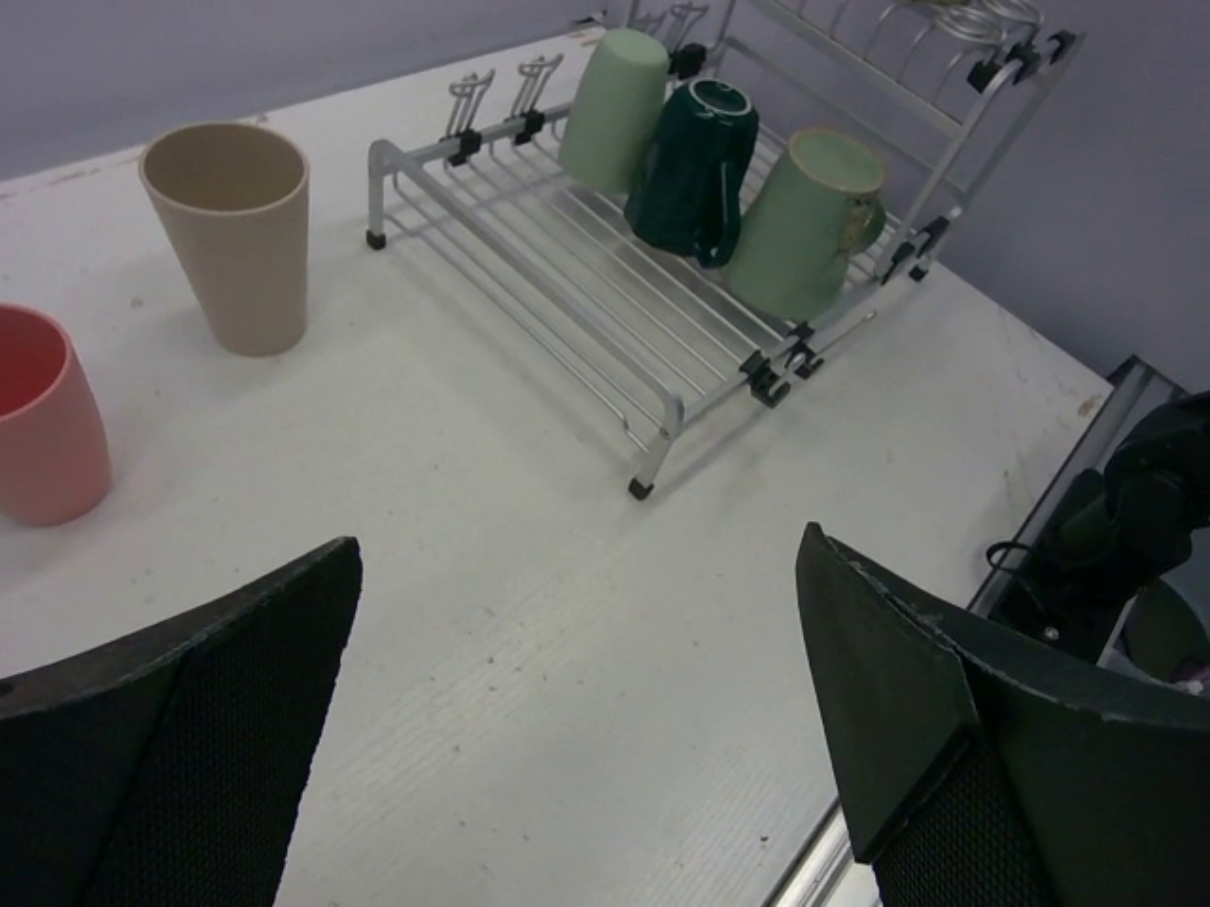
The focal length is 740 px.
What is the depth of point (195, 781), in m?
0.09
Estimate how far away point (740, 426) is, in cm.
56.1
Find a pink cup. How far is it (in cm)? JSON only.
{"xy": [51, 433], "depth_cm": 34.8}
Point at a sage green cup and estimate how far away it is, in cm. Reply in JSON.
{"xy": [817, 212], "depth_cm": 50.9}
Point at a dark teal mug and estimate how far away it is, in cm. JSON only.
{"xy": [683, 206], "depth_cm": 55.3}
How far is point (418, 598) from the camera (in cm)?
42.6
